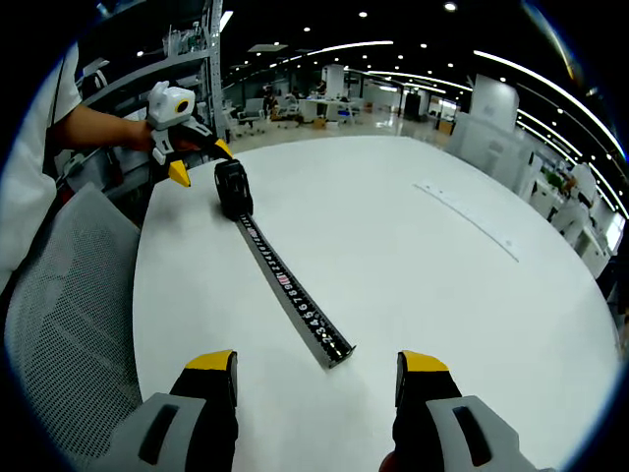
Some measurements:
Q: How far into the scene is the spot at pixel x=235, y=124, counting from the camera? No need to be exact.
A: 396 centimeters
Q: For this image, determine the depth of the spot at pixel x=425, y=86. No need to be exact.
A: 387 centimeters
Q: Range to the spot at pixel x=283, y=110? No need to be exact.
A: 432 centimeters
